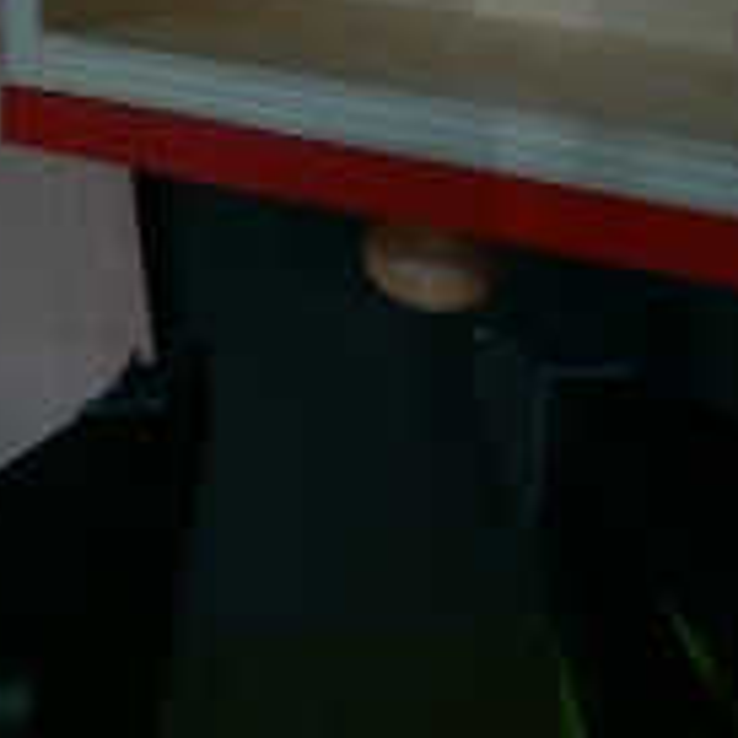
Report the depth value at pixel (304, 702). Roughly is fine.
8 in.
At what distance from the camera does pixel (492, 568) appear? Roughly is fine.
7 in.
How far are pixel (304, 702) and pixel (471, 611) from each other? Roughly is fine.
2 in.
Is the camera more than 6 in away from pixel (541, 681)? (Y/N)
Y.
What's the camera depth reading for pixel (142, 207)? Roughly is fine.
7 in.
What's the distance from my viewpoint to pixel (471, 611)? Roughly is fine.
8 in.
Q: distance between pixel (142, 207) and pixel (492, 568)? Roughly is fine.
4 in.
